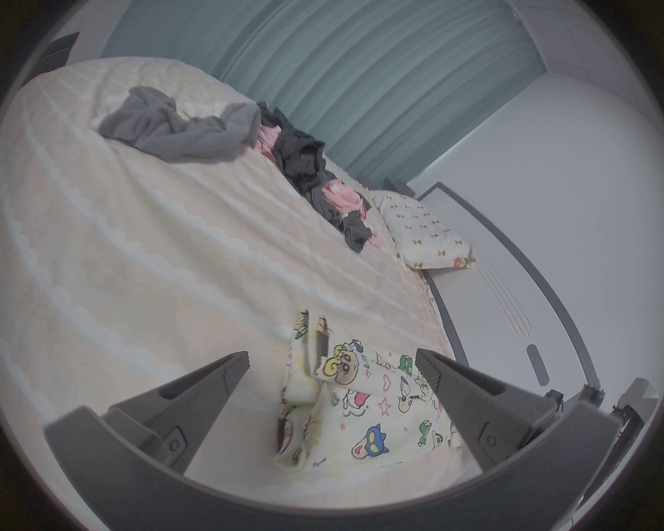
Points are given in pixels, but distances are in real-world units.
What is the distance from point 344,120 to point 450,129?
908mm

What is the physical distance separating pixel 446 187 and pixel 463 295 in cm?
79.6

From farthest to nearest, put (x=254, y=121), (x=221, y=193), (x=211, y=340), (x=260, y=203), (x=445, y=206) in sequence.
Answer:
(x=445, y=206), (x=254, y=121), (x=260, y=203), (x=221, y=193), (x=211, y=340)

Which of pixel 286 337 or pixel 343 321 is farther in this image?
pixel 343 321

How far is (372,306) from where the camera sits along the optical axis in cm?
33.6

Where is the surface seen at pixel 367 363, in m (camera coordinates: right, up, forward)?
(0.040, -0.108, 0.180)

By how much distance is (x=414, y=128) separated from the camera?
113.6 centimetres

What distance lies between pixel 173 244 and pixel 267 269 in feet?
0.363

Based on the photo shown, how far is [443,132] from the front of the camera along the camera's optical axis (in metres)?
1.126

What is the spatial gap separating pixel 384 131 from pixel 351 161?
35.9 centimetres

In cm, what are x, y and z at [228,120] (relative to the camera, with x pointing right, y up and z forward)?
(-20.3, 28.8, 26.4)

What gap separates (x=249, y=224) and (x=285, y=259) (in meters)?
0.071

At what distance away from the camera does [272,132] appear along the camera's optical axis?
1.251ft

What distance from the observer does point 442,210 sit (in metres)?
0.993

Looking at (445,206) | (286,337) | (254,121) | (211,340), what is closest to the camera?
(211,340)

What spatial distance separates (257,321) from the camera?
16.7cm

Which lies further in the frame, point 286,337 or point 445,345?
point 445,345

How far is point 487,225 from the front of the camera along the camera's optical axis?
2.340ft

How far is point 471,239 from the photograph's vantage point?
0.761m

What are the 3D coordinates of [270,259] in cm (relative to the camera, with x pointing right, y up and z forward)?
(-7.8, 0.8, 22.7)

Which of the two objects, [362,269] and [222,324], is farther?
[362,269]

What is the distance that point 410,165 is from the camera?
1376 millimetres

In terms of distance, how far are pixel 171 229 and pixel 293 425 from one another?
0.217m
